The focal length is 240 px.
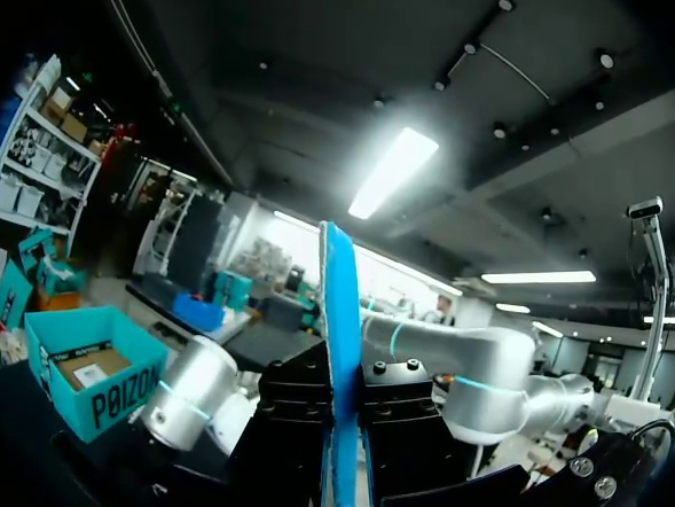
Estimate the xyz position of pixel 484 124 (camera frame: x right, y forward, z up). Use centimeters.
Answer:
(138.8, 176.0, 123.7)

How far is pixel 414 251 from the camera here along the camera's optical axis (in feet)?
16.538

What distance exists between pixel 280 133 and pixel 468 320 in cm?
543.4

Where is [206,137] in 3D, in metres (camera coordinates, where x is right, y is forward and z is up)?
(-2.303, 3.445, 2.031)

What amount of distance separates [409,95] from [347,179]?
2.086 metres

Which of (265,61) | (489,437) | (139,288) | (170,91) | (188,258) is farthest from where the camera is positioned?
(170,91)

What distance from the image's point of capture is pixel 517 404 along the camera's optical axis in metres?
0.222

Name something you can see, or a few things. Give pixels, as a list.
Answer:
- teal shoebox [87, 374]
- blue insole [338, 352]

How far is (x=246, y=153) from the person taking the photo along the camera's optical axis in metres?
4.492

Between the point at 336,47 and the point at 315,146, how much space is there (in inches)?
71.51

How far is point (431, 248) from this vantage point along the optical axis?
506.1 cm

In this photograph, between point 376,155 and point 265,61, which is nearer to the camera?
point 265,61

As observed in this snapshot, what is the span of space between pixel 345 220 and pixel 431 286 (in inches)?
94.31

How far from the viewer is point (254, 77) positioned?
2389 millimetres

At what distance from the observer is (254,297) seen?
15.678 ft

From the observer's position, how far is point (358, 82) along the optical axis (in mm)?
2017

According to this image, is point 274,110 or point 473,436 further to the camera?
point 274,110

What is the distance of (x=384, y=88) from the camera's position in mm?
1976
